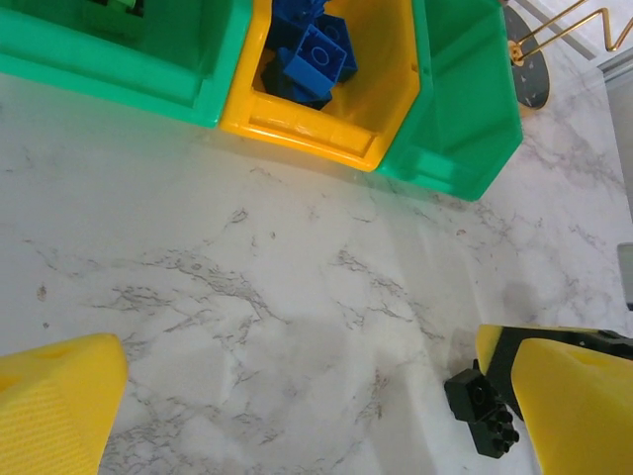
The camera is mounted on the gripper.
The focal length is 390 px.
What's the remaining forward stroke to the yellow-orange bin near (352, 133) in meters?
0.200 metres.

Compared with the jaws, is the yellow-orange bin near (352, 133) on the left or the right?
Right.

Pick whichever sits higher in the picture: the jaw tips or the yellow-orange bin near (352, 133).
The yellow-orange bin near (352, 133).

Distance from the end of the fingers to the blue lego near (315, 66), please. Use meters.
0.209 metres.

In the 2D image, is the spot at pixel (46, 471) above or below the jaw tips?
Below.

